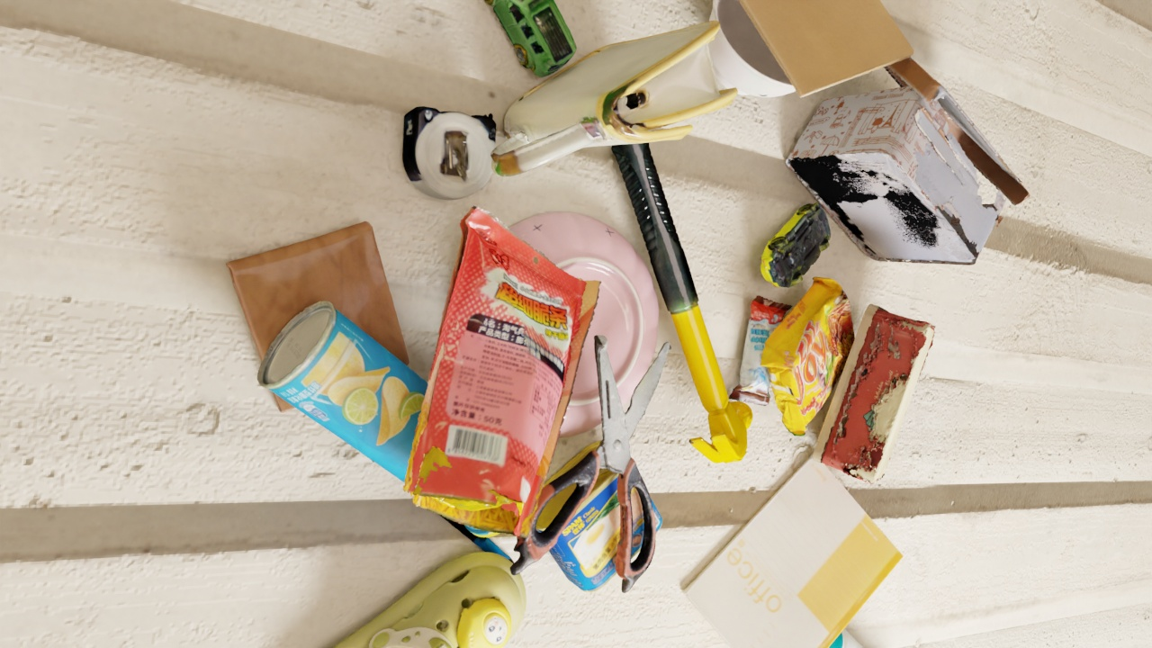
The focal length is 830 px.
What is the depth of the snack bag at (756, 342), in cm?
80.2
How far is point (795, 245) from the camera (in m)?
0.788
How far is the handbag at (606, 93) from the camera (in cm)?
59.4
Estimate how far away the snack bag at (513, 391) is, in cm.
57.7
